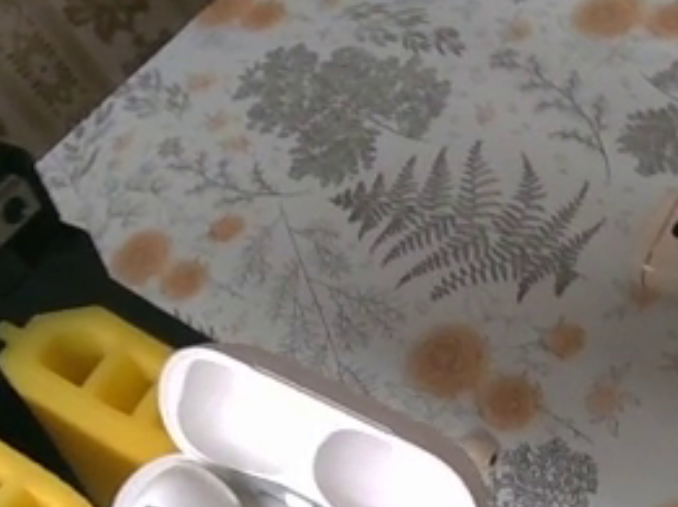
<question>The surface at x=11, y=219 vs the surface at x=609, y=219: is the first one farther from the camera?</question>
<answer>No</answer>
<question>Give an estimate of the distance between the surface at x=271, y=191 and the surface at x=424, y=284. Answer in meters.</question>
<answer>0.130</answer>
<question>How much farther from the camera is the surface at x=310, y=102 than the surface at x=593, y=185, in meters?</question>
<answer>0.128</answer>
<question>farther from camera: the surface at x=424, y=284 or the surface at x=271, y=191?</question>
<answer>surface at x=271, y=191</answer>
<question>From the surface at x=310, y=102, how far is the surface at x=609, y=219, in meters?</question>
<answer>0.221</answer>
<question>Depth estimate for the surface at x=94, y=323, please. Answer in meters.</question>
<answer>0.192</answer>
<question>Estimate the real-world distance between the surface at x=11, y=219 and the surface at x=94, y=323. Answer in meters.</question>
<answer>0.042</answer>
